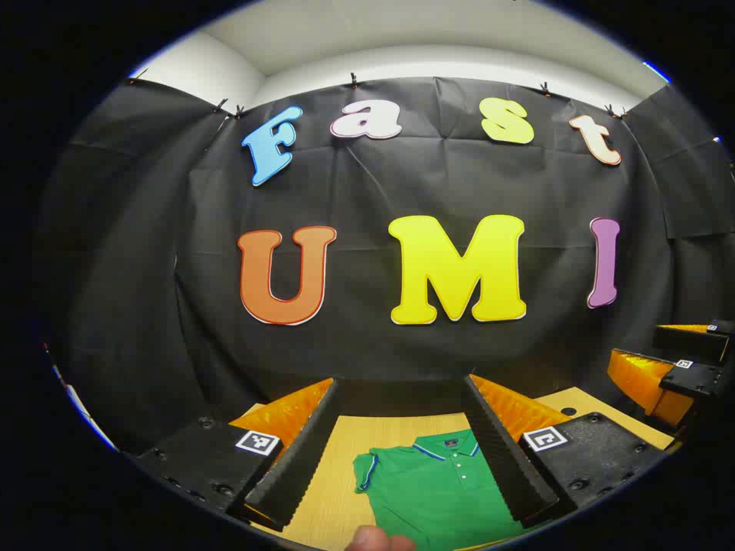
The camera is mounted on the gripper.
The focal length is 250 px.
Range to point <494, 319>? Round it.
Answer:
Roughly 0.53 metres from the viewpoint.
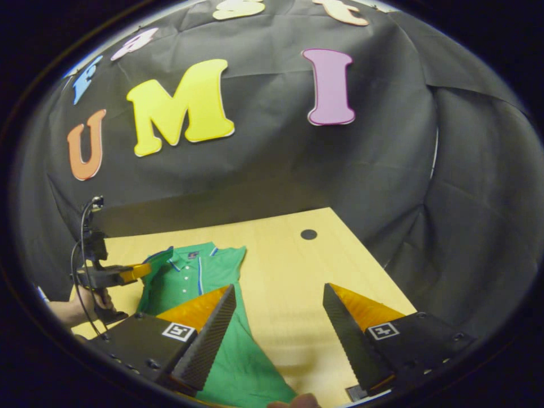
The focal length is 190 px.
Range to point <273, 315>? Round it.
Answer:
Roughly 0.31 metres from the viewpoint.
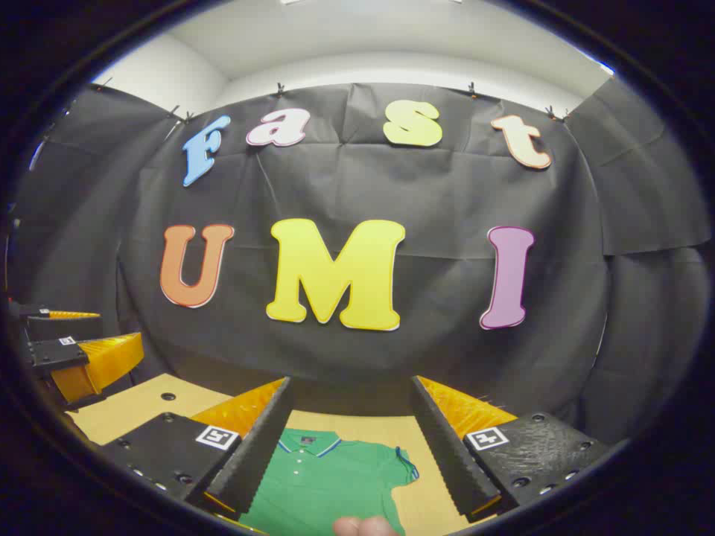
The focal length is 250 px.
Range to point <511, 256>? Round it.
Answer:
Roughly 0.55 metres from the viewpoint.
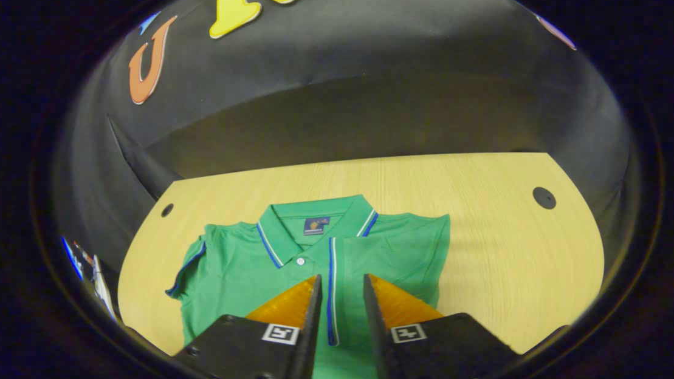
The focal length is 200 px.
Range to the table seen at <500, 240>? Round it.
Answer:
Roughly 0.17 metres from the viewpoint.
